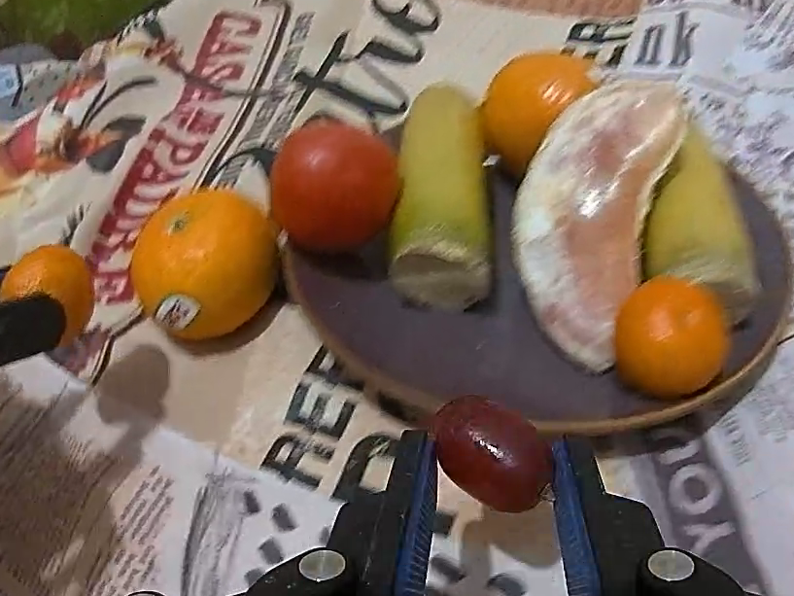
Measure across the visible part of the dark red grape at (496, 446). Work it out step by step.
Actual span ≈ 2.0 cm
Edge pixels: (461, 489), (521, 416)
Apparent span = √((521 − 461)² + (489 − 416)²) = 94 px
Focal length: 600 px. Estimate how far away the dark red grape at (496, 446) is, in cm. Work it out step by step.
Depth = focal length × actual span / apparent span = 600 × 2.0 / 94 = 12.8 cm
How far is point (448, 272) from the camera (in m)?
0.197
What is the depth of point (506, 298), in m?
0.220
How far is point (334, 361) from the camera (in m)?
0.214
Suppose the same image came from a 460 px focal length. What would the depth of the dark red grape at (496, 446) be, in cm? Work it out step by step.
Depth = focal length × actual span / apparent span = 460 × 2.0 / 94 = 9.8 cm
